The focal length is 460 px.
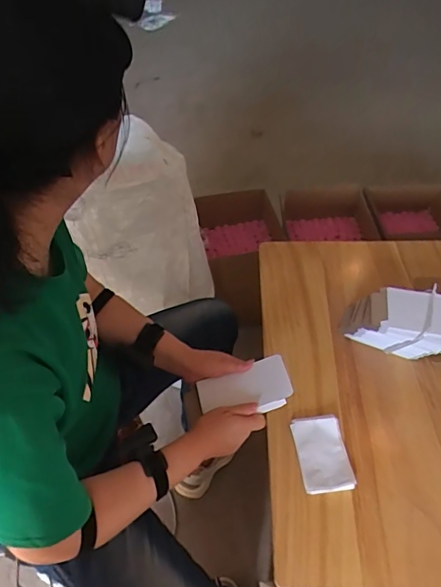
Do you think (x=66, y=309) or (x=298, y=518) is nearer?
(x=66, y=309)

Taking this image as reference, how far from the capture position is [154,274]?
121.6 cm

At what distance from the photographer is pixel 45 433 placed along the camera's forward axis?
1.594 feet

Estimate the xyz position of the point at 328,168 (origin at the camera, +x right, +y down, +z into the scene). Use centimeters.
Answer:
(42.3, -48.9, 181.2)

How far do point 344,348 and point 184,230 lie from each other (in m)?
0.474

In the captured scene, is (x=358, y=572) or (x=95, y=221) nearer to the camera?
(x=358, y=572)

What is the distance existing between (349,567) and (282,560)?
0.107m

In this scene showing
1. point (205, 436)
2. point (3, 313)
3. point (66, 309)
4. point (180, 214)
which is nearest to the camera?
point (3, 313)

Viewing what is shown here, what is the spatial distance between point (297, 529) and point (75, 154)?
0.666 m

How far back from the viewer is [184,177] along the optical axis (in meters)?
1.023

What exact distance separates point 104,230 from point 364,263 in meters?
0.631

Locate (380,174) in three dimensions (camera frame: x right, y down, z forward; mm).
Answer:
(629, -468, 1820)

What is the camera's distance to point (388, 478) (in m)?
0.834

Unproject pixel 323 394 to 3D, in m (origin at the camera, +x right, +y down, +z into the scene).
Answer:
(0.212, 0.207, 0.950)

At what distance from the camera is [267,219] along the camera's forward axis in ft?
5.496

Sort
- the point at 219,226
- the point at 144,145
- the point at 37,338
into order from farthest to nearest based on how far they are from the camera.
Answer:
the point at 219,226 → the point at 144,145 → the point at 37,338

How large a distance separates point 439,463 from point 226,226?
1059 millimetres

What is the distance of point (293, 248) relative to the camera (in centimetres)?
117.1

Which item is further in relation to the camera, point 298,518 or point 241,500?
point 241,500

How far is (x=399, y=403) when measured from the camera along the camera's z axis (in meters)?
0.956

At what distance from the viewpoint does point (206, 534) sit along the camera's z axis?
50.32 inches

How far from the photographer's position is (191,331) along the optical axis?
43.76 inches

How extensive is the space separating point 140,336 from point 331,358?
422 millimetres
